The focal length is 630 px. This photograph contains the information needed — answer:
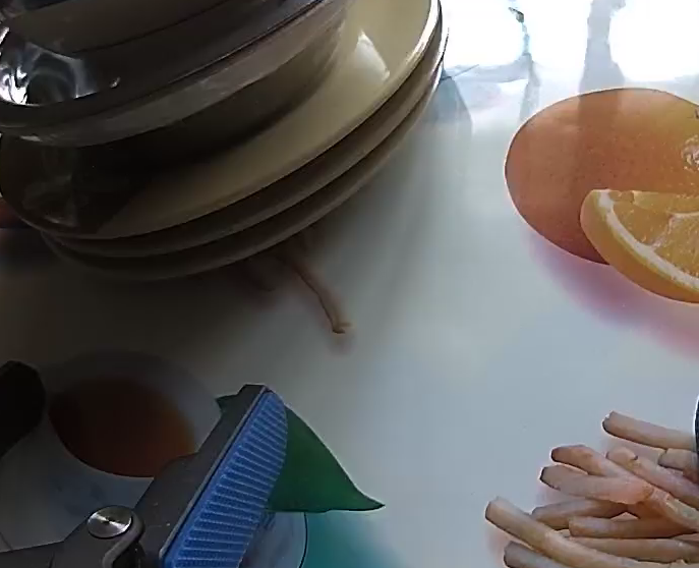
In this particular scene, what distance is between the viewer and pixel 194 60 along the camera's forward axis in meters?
0.121

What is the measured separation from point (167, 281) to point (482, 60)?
11.8 cm

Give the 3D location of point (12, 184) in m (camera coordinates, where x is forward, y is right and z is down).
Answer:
(0.162, -0.099, -0.025)

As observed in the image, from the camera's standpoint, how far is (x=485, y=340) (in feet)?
0.440

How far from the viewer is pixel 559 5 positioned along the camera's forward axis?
0.196 m

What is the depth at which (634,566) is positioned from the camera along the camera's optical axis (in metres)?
0.098

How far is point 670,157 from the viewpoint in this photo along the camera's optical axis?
0.146 meters

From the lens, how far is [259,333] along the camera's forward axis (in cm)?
15.2

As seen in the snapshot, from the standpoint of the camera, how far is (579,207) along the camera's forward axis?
14.5cm

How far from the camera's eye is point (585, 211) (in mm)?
145

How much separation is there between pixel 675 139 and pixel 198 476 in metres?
0.142

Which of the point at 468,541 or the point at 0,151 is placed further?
the point at 0,151

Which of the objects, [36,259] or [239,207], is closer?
[239,207]

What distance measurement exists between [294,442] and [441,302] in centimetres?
4.6

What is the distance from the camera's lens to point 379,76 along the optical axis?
14.6cm

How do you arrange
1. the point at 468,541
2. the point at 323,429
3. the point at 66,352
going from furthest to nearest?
the point at 66,352 > the point at 323,429 > the point at 468,541

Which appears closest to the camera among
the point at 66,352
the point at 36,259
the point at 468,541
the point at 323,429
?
the point at 468,541

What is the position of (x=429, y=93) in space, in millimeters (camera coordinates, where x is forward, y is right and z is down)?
(158, 20, -50)

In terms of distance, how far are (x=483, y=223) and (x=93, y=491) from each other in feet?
0.391

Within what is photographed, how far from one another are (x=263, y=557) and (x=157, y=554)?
0.159 ft

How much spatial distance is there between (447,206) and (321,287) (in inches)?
1.51

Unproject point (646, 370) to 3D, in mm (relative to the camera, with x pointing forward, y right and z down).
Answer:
(119, 61, 19)
